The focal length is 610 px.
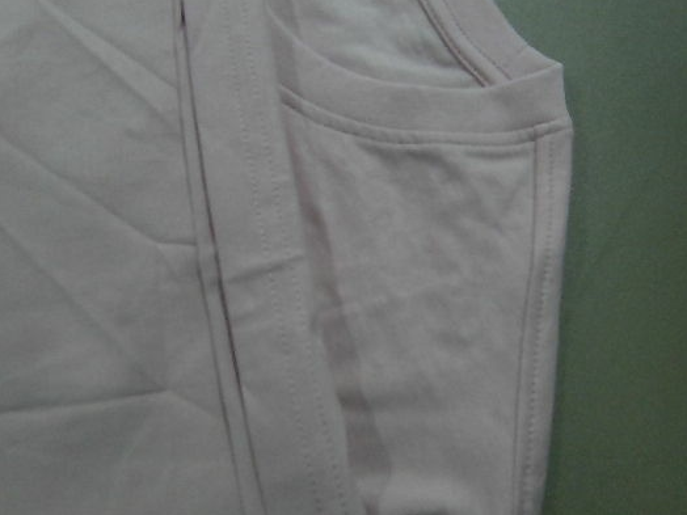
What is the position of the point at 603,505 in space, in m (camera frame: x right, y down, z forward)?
(0.070, 0.067, 0.164)

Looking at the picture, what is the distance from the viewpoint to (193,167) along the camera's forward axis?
17.9cm

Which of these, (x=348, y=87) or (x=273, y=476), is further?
(x=348, y=87)

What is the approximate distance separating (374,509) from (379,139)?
0.344 ft

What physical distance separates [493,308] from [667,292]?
0.177 feet

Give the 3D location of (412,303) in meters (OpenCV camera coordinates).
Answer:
(0.020, 0.013, 0.174)

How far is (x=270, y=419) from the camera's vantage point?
16.3cm

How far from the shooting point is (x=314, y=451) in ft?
0.53

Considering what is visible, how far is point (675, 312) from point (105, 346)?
16.3 cm

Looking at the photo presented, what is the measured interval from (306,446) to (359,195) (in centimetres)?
7.2

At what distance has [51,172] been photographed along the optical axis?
6.94 inches

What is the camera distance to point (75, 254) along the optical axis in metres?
0.17

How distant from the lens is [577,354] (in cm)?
17.4

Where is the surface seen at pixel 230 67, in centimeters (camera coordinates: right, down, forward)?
(-3.5, -5.8, 18.5)

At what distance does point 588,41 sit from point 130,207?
0.16m

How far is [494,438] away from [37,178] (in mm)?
148

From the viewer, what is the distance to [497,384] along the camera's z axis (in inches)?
6.68

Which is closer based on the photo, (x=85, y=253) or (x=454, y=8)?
(x=85, y=253)

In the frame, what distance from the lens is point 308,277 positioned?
0.17 meters

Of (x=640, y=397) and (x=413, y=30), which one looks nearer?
(x=640, y=397)

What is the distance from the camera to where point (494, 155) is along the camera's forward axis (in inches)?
7.35
